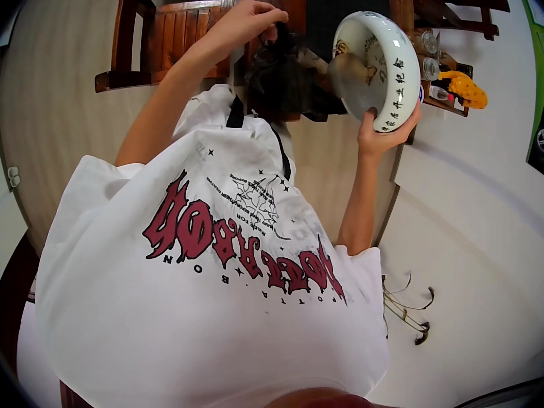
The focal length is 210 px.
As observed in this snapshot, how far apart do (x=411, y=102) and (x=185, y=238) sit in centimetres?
33.0

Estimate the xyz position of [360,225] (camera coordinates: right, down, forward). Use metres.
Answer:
(0.184, 0.046, 0.411)

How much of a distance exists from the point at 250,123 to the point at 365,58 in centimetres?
28.2

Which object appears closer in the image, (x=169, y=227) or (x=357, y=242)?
(x=169, y=227)

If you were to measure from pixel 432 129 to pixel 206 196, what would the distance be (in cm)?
225.7

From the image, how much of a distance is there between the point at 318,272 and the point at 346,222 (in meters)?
0.195

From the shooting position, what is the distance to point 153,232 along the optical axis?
16.5 cm

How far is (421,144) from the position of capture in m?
1.697

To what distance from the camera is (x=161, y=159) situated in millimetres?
187

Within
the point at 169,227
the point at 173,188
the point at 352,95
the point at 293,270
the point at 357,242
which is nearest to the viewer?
the point at 169,227

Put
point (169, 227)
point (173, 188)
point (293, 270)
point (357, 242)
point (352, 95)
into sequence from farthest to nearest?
point (357, 242)
point (352, 95)
point (293, 270)
point (173, 188)
point (169, 227)

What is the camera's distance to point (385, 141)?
30.5cm

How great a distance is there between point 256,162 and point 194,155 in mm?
111

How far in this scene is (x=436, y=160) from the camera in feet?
4.864

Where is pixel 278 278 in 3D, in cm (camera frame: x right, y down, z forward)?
(0.7, 9.3, 25.1)

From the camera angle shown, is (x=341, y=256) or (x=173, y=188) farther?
(x=341, y=256)

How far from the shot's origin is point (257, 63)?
1.368ft

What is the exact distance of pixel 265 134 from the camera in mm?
409

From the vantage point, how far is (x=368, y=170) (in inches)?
14.34

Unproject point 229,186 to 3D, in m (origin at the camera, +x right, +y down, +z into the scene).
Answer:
(-0.060, -0.024, 0.293)

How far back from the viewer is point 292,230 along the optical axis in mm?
385

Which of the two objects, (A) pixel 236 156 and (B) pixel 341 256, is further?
(B) pixel 341 256

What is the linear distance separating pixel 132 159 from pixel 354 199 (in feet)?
1.330
